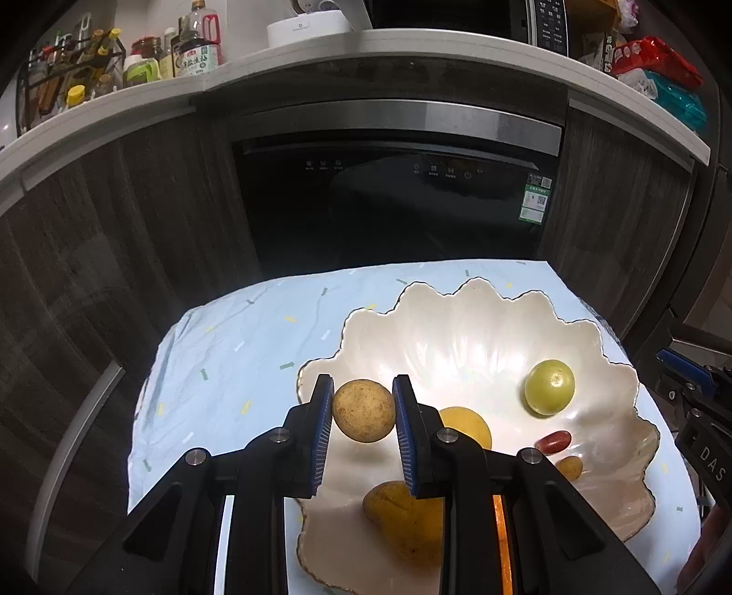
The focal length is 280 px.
Q1. Tell me the distance from the viewpoint to the point at 261,197. Reply in plain English.
A1. The depth of the point at 261,197 is 51.5 centimetres.

Q2. Is the point at 351,460 set back farther from the camera than the point at 420,114?
A2. No.

Q3. How far into the scene is the point at 246,157, counting from the camera? Reply in plain English.
A3. The point at 246,157 is at a depth of 45.7 centimetres.

